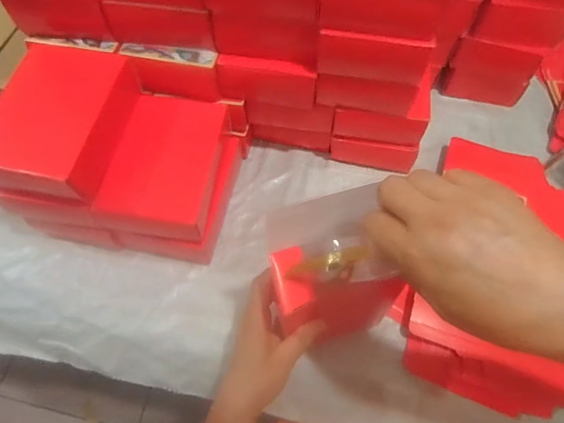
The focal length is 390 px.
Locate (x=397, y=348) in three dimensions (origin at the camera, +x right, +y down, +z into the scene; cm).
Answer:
(13.8, 16.3, 46.3)

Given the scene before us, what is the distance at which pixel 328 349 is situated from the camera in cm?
46.8

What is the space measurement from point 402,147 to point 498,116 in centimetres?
20.8

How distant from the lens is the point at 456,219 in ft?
0.734

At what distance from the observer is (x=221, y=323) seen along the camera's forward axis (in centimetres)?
48.4

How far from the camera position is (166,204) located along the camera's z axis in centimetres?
43.3

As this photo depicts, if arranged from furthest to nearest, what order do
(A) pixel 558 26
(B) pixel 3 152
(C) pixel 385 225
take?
(A) pixel 558 26, (B) pixel 3 152, (C) pixel 385 225

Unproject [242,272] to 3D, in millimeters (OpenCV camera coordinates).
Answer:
(-53, 81, 513)

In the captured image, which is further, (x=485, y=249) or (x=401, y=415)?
(x=401, y=415)

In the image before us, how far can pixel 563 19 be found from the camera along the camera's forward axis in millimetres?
523

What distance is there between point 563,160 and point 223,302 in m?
0.526

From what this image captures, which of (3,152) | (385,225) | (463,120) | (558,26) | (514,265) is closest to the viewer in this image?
(514,265)

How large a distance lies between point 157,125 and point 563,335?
0.432 meters

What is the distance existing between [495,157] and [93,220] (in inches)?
21.65

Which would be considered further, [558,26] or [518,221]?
[558,26]

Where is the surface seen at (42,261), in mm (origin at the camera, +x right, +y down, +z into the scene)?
(-320, 67, 519)

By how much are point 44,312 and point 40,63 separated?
0.311 metres

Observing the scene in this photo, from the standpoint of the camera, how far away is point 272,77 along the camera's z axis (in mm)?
464

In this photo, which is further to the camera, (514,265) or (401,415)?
(401,415)

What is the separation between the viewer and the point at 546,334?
0.200 metres

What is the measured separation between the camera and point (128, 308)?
19.52 inches

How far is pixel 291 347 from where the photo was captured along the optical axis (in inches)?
14.78

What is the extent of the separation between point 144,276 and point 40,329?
14.1 centimetres
